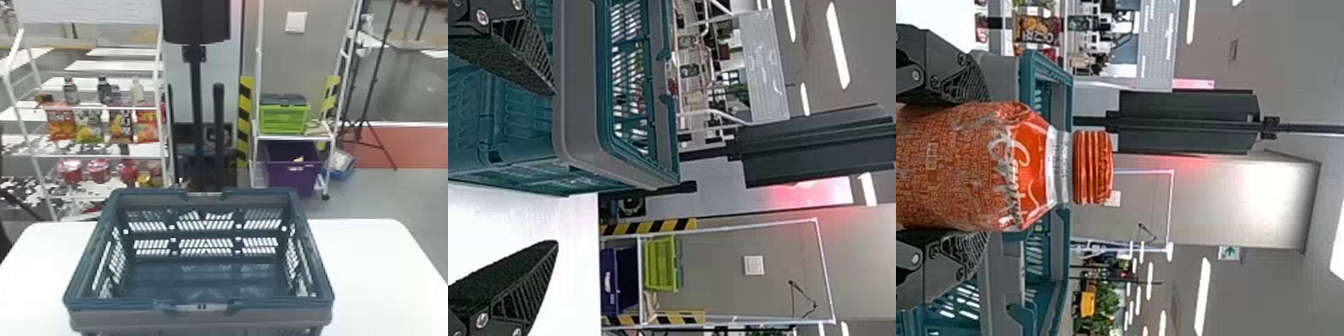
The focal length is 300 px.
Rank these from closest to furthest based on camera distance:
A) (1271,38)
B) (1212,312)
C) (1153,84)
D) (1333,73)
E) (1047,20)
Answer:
(1047,20) < (1153,84) < (1333,73) < (1271,38) < (1212,312)

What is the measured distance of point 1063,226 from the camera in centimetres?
61.3

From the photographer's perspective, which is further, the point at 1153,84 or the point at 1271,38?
the point at 1271,38

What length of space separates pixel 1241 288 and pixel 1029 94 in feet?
11.926

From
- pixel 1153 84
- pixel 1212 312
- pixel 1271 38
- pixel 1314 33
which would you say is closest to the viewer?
pixel 1153 84

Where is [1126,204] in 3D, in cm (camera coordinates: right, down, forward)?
(4.3, 28.6, 235.5)

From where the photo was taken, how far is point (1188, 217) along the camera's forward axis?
94.23 inches

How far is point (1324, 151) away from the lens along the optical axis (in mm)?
2289

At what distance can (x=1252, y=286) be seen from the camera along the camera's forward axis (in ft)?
10.234

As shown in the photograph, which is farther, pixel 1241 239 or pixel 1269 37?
pixel 1269 37

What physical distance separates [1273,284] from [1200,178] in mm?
1295

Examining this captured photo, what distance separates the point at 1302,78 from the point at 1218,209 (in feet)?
4.378

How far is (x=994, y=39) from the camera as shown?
254.0cm

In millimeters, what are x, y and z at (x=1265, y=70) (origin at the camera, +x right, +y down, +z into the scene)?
(1487, -1005, 3216)

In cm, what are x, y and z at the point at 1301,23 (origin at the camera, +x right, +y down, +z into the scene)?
(157.2, -126.4, 272.6)

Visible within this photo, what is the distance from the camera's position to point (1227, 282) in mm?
3683

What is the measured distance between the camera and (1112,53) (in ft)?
23.098

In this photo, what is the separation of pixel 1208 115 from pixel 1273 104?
1.839m

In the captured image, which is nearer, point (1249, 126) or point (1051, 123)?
point (1051, 123)

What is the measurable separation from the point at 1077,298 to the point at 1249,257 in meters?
5.741

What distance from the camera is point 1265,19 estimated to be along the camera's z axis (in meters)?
3.276

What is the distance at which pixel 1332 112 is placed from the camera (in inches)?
88.25

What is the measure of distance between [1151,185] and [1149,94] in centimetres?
91.1
